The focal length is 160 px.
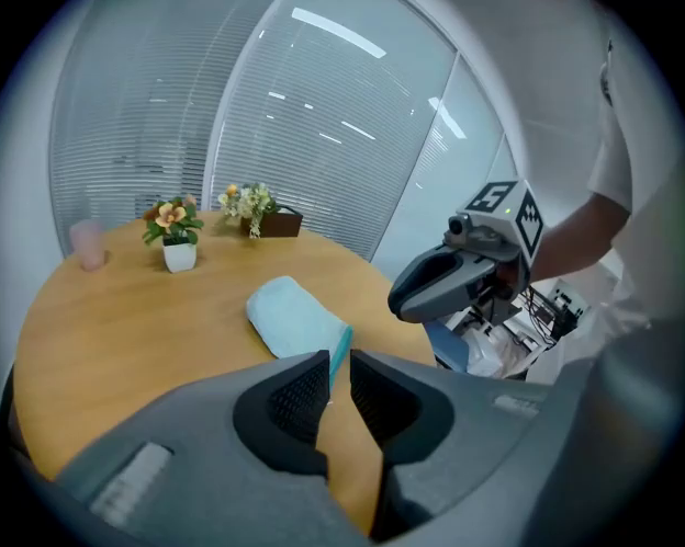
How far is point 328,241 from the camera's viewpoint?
31.53 inches

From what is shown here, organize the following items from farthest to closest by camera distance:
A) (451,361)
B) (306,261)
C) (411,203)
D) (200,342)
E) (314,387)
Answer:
1. (411,203)
2. (451,361)
3. (306,261)
4. (200,342)
5. (314,387)

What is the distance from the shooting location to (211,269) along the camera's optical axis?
0.327m

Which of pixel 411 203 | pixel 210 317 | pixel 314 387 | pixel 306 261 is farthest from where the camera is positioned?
pixel 411 203

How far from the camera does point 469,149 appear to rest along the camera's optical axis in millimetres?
1031

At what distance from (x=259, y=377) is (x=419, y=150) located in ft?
4.433

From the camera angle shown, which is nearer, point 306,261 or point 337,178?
point 306,261

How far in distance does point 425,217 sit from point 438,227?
0.254 meters

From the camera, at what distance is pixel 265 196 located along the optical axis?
1.519 ft

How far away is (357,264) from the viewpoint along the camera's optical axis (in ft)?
2.180

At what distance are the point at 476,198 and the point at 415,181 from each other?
111.1 centimetres

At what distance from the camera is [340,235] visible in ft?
3.505

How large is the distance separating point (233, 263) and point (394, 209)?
1083 millimetres

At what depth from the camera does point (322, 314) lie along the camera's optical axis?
31.6 cm

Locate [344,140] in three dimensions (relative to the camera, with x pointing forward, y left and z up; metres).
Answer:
(0.725, -0.007, 0.697)

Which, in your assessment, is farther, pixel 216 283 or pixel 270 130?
pixel 270 130

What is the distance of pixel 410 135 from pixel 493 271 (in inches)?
45.64

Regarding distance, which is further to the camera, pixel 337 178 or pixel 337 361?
pixel 337 178

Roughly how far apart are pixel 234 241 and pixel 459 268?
57.2 cm

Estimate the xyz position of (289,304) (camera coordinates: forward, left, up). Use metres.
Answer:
(0.279, 0.093, -0.054)

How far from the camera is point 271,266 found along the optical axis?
1.409 ft

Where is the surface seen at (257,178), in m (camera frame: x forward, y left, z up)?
(0.675, 0.409, 0.456)

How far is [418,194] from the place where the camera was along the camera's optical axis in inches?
43.89
